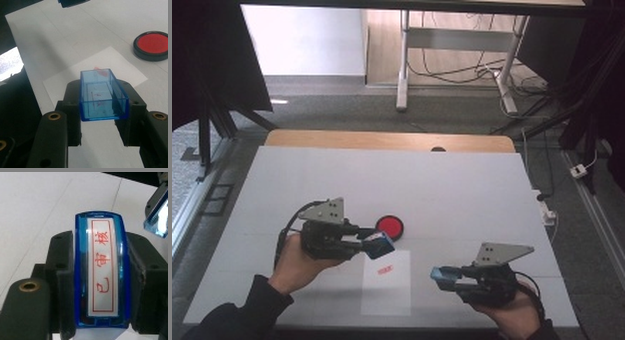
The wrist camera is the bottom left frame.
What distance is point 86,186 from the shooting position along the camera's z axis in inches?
18.20

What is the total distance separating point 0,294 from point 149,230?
17.5cm

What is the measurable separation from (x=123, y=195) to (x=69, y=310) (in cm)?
40.4

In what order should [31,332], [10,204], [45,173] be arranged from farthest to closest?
[45,173] → [10,204] → [31,332]

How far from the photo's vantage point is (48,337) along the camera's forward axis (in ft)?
0.20

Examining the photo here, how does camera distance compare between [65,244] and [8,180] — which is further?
[8,180]

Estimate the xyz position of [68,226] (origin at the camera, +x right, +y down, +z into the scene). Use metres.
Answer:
(-0.025, -0.046, 0.371)

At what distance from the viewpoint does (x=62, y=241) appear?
0.11 metres

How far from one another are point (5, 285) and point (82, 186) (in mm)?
262

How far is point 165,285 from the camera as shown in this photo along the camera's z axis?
0.09 m

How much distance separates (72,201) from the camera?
0.42m

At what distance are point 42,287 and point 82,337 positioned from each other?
0.04m

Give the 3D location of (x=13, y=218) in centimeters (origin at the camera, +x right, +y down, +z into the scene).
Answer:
(-10.7, -5.7, 36.3)

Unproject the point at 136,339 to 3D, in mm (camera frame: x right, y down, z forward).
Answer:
(58, 92, 256)

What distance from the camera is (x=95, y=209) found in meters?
0.41

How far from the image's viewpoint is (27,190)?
42.1cm

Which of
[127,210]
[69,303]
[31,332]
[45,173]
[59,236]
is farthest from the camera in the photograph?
[45,173]

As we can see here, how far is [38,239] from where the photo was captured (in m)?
0.34

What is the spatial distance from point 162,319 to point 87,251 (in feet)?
0.13

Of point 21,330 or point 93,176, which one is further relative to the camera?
point 93,176

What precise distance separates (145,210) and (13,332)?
189mm

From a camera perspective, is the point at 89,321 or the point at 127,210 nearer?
the point at 89,321

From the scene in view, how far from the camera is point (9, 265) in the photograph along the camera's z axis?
29.8 cm
